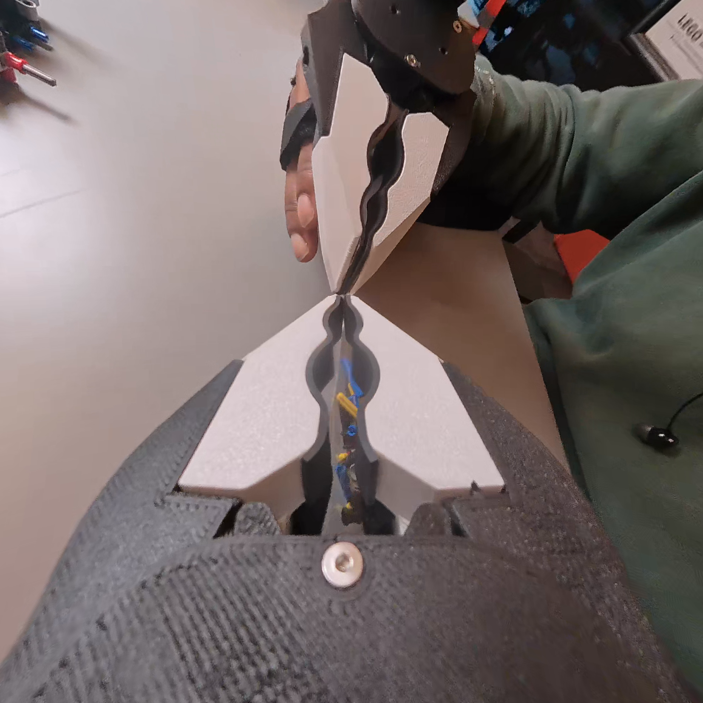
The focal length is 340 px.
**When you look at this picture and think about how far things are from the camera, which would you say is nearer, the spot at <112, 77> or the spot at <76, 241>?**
spot at <76, 241>

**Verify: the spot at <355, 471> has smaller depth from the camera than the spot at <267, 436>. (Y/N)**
N.

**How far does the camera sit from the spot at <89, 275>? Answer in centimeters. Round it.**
17

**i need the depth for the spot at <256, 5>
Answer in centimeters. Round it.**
35

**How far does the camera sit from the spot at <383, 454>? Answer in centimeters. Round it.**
7

